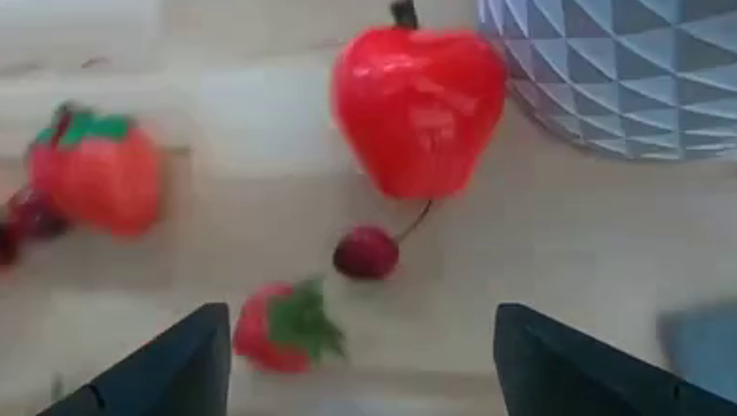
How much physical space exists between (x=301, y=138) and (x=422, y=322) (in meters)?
0.084

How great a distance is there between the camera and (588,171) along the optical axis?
0.236 meters

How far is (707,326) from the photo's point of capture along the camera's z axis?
0.217m

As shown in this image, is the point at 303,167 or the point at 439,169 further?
the point at 303,167

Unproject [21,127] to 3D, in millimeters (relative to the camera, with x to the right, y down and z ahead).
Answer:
(-146, -34, 248)

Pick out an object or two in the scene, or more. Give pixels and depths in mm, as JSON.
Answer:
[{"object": "white faceted pot", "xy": [683, 17], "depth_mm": 128}, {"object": "strawberry", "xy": [282, 326], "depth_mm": 208}, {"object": "cherry", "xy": [363, 252], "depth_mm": 223}, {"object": "red apple", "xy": [418, 103], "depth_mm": 191}]

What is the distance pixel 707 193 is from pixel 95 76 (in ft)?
0.795

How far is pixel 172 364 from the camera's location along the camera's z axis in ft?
0.251

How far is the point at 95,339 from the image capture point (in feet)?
0.774

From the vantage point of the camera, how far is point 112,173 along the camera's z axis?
0.207m

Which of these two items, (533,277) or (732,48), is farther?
(533,277)

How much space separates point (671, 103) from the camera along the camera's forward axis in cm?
16.4

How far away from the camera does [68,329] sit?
0.777ft

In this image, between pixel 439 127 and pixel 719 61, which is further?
pixel 439 127

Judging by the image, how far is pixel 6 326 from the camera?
0.781ft

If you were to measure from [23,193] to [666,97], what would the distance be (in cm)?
22.1

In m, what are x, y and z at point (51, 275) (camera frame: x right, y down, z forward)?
(-0.129, 0.027, 0.240)

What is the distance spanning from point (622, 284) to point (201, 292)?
0.517 ft
